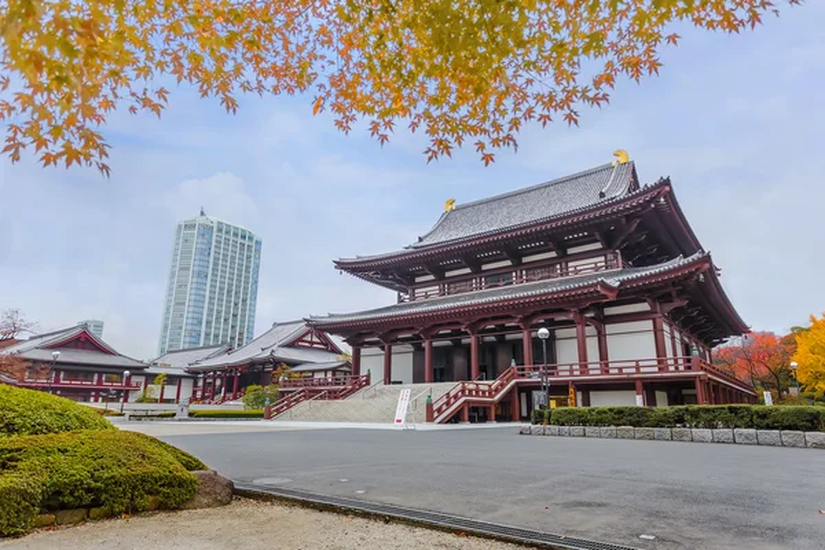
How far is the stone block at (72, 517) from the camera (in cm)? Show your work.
Edge pixels: (54, 518), (87, 514)
Actual span ≈ 27.0 cm
Apparent span = √((87 − 54)² + (518 − 514)²) = 33 px
Focal length ≈ 490 px
Depth = focal length × actual span / apparent span = 490 × 27.0 / 33 = 400.9 cm
